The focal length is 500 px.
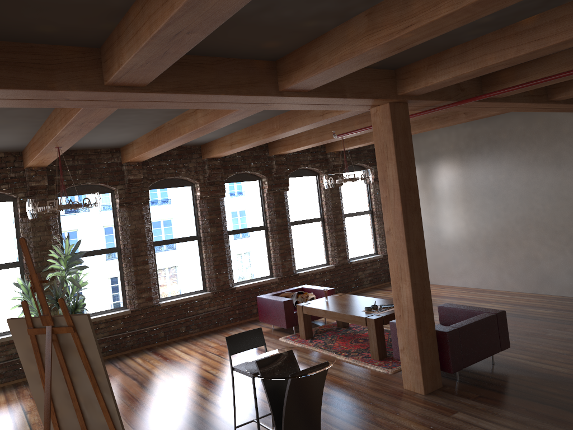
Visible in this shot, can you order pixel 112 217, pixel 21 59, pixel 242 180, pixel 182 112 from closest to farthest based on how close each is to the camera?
pixel 21 59, pixel 182 112, pixel 112 217, pixel 242 180

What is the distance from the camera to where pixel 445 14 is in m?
2.83

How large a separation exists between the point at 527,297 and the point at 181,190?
6.50m

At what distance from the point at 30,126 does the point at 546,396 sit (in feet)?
20.5

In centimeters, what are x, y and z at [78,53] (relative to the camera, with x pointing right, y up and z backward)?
(-143, 95, -339)

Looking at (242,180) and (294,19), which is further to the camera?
(242,180)

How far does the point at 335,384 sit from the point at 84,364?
3164 mm

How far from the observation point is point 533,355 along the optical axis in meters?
5.92

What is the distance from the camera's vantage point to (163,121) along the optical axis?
6411mm

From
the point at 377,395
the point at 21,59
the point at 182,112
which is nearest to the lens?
the point at 21,59

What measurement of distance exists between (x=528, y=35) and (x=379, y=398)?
3.76 metres

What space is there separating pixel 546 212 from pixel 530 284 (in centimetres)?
138

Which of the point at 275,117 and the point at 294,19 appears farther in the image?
the point at 275,117

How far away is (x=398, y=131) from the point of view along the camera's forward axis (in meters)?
5.25

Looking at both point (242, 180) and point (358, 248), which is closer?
point (242, 180)

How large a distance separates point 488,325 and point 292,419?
2930 millimetres

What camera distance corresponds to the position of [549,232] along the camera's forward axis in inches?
341

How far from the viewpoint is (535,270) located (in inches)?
351

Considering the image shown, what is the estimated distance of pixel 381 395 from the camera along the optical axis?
5.30 meters

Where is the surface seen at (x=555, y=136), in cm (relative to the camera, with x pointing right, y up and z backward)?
(457, 95, -843)

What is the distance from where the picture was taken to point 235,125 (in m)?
7.37

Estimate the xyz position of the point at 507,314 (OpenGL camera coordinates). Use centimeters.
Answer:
(349, -193, -782)

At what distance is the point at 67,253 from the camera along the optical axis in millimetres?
6968
